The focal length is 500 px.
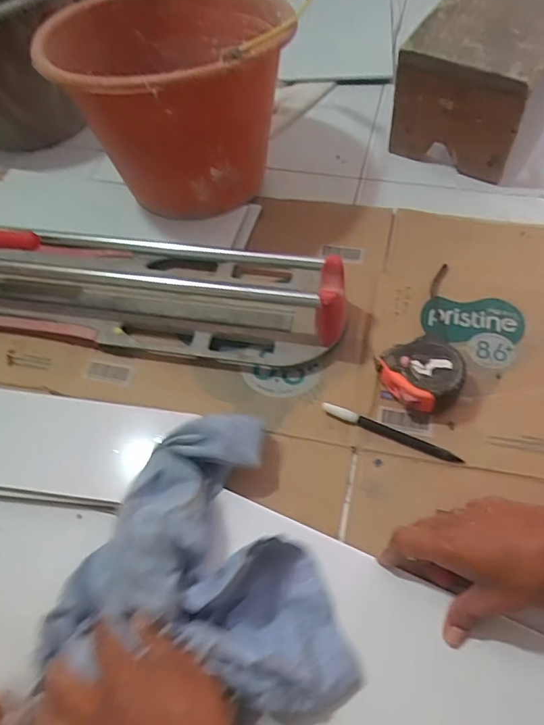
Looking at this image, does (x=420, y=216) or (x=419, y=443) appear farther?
(x=420, y=216)

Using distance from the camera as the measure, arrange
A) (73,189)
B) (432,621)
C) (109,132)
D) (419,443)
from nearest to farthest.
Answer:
(432,621)
(419,443)
(109,132)
(73,189)

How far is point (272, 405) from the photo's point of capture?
0.541 m

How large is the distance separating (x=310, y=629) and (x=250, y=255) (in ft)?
1.235

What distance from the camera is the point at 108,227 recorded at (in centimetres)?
83.6

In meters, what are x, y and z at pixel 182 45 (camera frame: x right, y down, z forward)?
(-0.122, -0.437, 0.710)

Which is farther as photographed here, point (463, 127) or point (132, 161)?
point (463, 127)

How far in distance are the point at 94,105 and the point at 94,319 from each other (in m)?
0.228

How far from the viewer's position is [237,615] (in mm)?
416

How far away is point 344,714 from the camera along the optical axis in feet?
1.260

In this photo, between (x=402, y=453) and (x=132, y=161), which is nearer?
(x=402, y=453)

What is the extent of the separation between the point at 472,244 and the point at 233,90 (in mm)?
348

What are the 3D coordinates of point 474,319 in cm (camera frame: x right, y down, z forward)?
(23.7, -5.0, 57.5)

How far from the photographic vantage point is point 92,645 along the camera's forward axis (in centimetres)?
38.7

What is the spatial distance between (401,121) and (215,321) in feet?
1.274

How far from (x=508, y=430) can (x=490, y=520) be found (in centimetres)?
14.6

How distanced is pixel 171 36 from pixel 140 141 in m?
0.239

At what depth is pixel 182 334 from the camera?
0.602 meters

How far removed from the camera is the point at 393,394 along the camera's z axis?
52.9cm

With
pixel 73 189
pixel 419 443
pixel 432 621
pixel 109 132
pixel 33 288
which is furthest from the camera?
pixel 73 189

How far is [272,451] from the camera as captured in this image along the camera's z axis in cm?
51.4

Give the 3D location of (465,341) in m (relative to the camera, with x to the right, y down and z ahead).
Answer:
(0.221, -0.024, 0.561)

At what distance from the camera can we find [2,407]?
563 mm
